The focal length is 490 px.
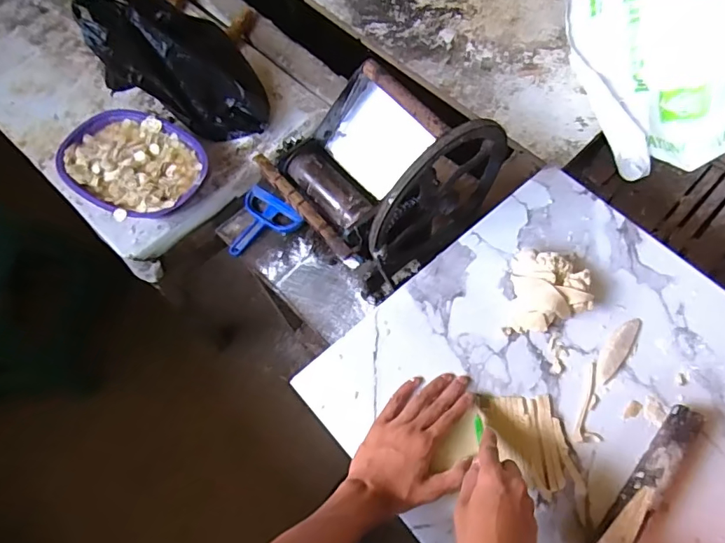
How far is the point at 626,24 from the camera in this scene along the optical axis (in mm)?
969

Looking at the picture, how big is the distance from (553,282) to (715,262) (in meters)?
0.682

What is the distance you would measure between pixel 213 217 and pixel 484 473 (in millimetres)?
829

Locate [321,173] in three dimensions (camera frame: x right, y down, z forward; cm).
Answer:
(-5.9, -14.6, 74.3)

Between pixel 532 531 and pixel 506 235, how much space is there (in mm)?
386

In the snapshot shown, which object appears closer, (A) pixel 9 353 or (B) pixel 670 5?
(B) pixel 670 5

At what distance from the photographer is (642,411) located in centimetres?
55.6

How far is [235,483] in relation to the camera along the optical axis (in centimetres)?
174.1

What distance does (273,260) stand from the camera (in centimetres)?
95.7

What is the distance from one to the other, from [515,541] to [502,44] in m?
1.092

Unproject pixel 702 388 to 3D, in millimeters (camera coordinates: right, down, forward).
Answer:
(411, 141, 563)

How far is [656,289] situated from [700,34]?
612 millimetres

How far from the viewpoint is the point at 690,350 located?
58.4 centimetres

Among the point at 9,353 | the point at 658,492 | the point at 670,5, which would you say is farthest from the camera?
the point at 9,353

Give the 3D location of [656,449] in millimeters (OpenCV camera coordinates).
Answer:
(317, 192, 507)

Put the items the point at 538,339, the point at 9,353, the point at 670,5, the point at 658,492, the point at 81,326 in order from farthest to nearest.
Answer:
1. the point at 81,326
2. the point at 9,353
3. the point at 670,5
4. the point at 538,339
5. the point at 658,492

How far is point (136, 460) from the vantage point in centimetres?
165.3

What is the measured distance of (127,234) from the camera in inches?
40.91

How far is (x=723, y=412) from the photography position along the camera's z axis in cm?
54.9

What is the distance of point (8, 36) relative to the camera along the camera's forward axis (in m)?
1.365

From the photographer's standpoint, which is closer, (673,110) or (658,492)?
(658,492)

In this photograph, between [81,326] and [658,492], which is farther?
[81,326]

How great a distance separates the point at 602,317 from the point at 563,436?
0.546ft
